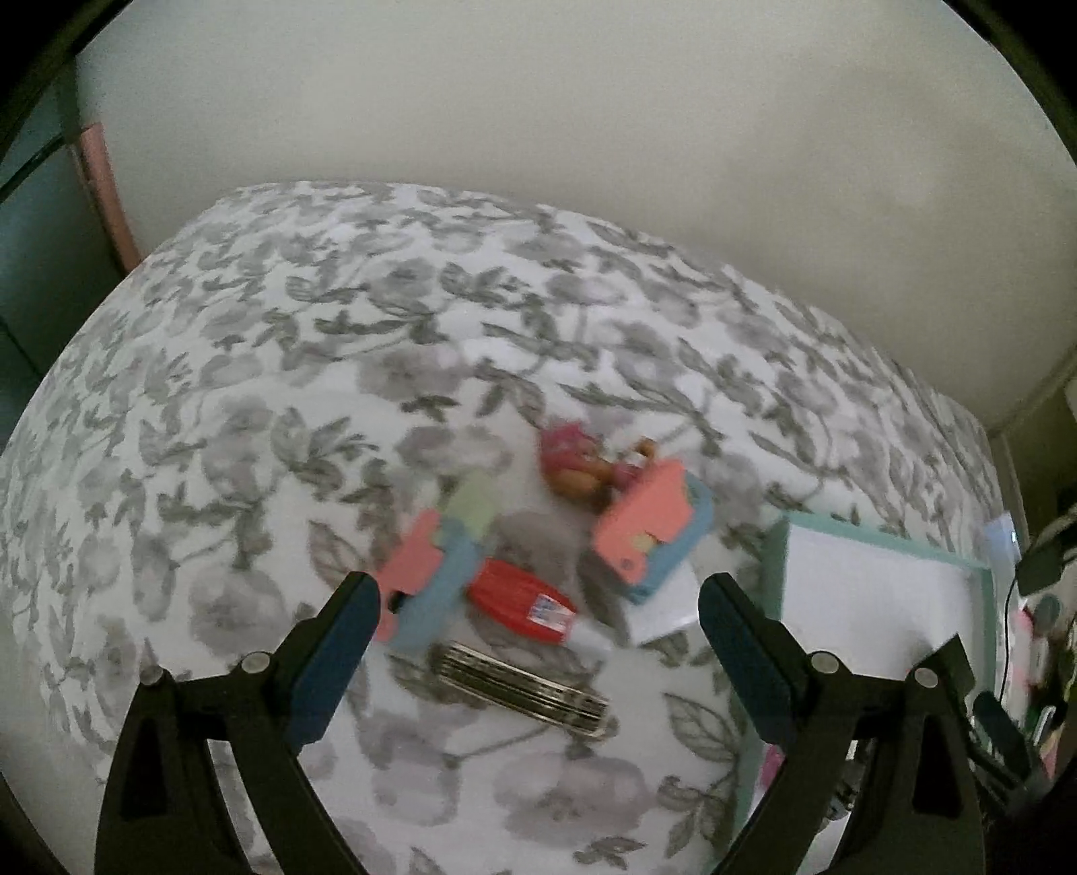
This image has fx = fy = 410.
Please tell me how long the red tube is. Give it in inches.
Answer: approximately 2 in
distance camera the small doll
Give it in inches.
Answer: approximately 8 in
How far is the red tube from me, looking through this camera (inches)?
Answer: approximately 7 in
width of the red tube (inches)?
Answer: approximately 1 in
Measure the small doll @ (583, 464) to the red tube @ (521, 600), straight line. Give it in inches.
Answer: approximately 3 in
